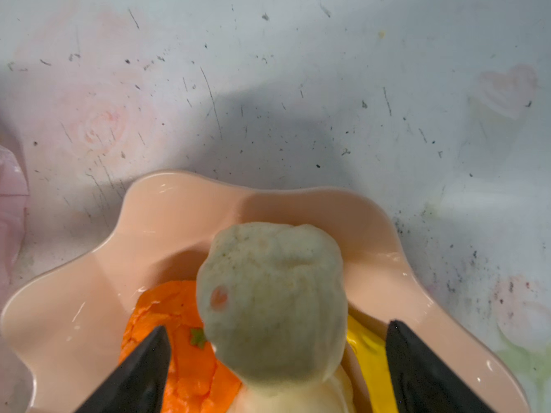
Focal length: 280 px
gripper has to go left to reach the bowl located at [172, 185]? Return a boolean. true
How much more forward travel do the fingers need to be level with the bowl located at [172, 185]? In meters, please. Around 0.057 m to go.
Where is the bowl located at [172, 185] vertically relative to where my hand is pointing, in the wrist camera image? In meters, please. Should be 0.024 m up.
